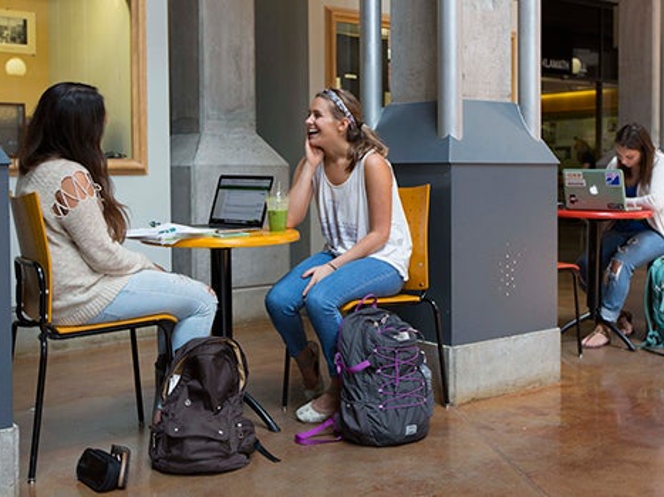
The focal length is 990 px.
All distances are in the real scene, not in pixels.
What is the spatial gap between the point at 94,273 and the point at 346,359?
993mm

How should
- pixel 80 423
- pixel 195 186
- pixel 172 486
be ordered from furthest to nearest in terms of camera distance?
pixel 195 186 > pixel 80 423 > pixel 172 486

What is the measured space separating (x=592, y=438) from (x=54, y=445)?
6.92 feet

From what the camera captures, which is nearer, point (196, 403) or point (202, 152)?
point (196, 403)

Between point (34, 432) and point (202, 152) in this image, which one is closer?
point (34, 432)

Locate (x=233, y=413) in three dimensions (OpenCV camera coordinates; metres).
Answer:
(-0.35, 0.59, 3.52)

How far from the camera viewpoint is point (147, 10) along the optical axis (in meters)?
6.17

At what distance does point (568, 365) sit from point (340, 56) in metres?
4.23

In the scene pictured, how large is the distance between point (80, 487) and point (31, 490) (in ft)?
0.52

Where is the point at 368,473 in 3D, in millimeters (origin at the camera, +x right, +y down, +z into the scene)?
(129, 787, 3443)

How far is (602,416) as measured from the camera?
13.8 ft

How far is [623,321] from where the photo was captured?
626 cm

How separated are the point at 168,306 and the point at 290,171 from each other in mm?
5796

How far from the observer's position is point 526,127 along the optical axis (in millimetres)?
4777

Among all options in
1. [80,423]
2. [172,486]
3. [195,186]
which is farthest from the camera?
[195,186]

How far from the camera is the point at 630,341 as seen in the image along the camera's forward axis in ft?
19.4

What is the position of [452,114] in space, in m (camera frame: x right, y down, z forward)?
(0.54, -0.60, 4.43)

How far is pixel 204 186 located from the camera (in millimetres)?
6665

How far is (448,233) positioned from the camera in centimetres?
438

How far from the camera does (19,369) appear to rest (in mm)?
5278

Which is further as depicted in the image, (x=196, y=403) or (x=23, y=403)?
(x=23, y=403)

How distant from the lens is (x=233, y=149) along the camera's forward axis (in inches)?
271

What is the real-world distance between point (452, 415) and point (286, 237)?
44.1 inches
